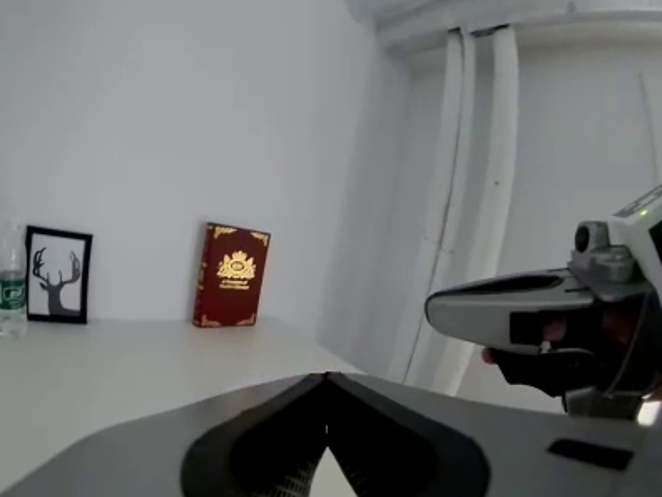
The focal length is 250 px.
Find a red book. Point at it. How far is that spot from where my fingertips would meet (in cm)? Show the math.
Where the fingertips would meet: pixel (332, 358), depth ~ 11.0 cm
Red book: pixel (233, 278), depth ~ 65.4 cm
Forward = object depth - fingertip depth = 65.4 - 11.0 = 54.4 cm
Right of the fingertips ~ -22.8 cm
Down from the fingertips ~ 4.4 cm
Straight-line distance = sqrt(forward**2 + right**2 + down**2) = sqrt(54.4**2 + (-22.8)**2 + 4.4**2) = 59.1 cm
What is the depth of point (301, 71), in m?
0.738
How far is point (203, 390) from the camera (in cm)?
36.8
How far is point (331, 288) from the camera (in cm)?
95.9
